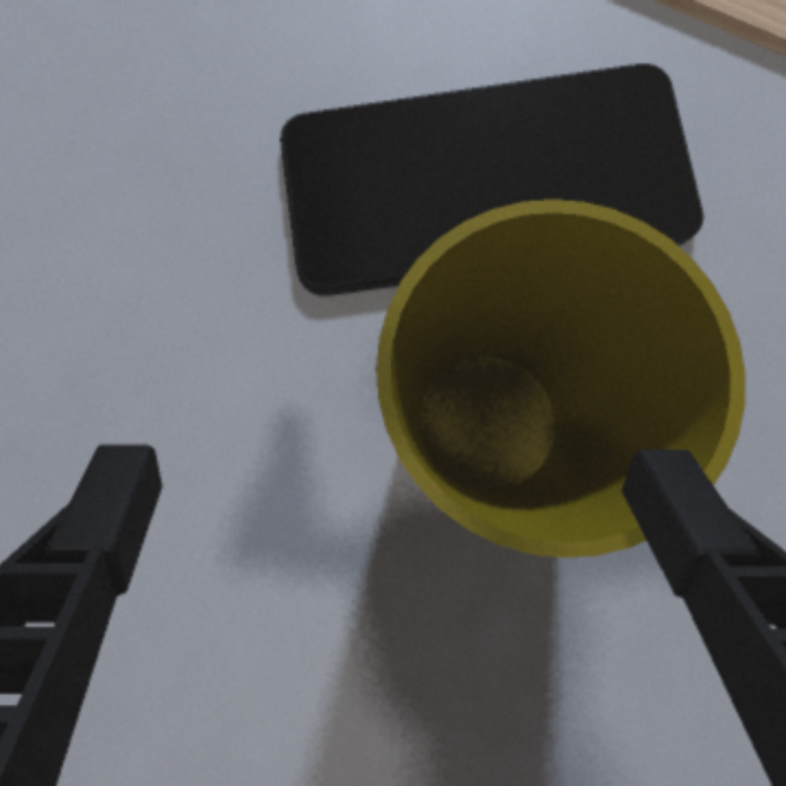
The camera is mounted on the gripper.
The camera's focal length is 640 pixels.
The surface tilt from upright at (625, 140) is 90°.
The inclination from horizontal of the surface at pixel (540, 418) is 1°.
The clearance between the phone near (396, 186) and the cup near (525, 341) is 2.7 centimetres.
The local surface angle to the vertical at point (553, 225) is 7°.
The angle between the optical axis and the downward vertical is 10°.
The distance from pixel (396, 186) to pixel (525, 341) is 7.5 centimetres.
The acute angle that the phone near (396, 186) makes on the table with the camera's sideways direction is 8°.
